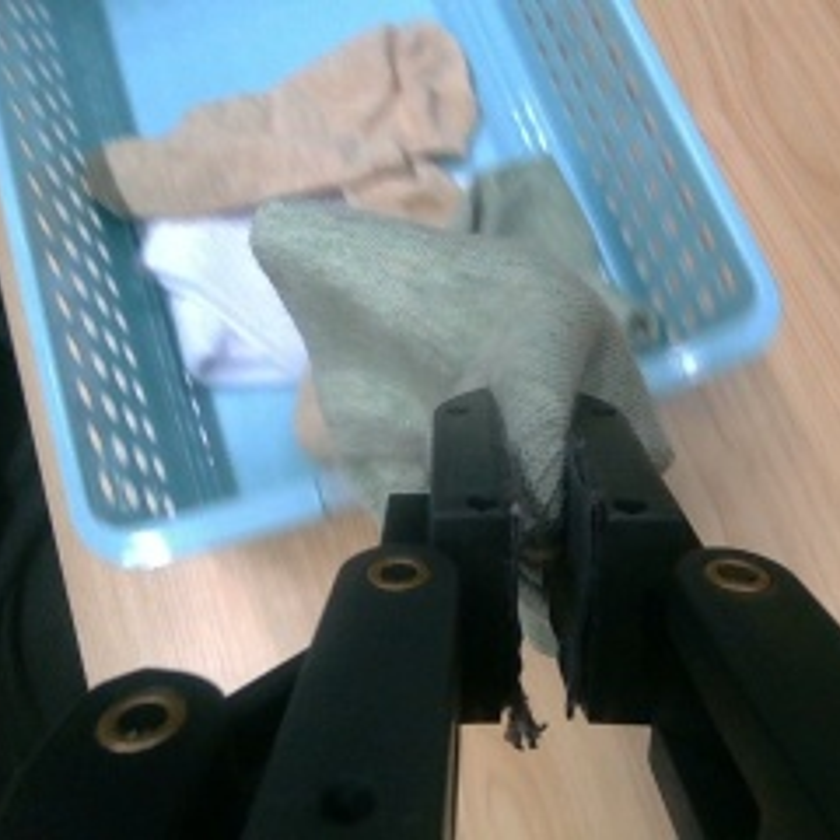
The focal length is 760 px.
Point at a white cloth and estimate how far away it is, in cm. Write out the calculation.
Position in the image: (232, 323)
Endpoints: (191, 220), (255, 383)
Apparent span = √((255 - 191)² + (383 - 220)²) = 175 px
True span ≈ 6.8 cm
Depth = focal length · true span / apparent span = 760 · 6.8 / 175 = 29.5 cm
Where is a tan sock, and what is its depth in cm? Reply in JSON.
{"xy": [348, 131], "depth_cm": 31.6}
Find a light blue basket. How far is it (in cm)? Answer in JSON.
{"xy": [187, 470], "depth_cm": 28.5}
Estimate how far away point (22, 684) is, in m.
0.316
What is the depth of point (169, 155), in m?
0.287
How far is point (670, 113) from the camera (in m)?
0.240
